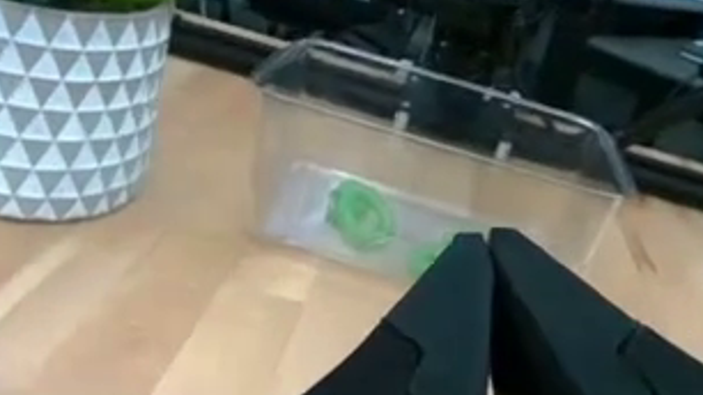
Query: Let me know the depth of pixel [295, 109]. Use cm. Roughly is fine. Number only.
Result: 43
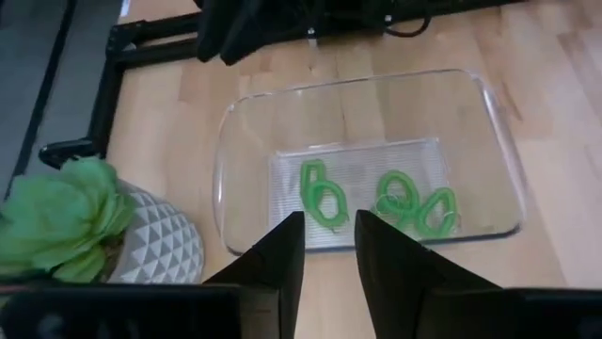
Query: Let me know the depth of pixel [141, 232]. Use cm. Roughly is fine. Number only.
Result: 24
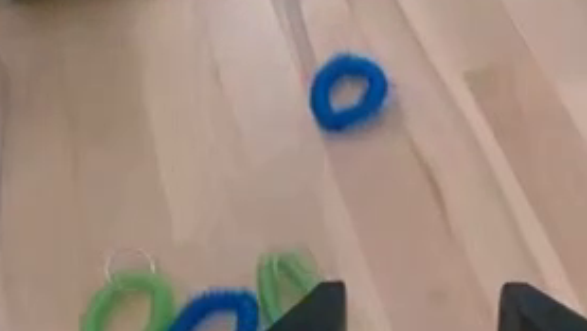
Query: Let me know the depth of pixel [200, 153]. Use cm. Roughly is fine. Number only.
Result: 42
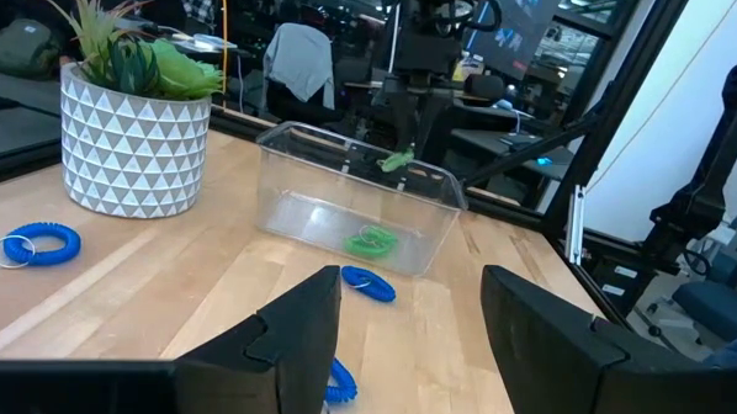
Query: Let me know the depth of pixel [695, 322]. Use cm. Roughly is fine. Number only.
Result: 200
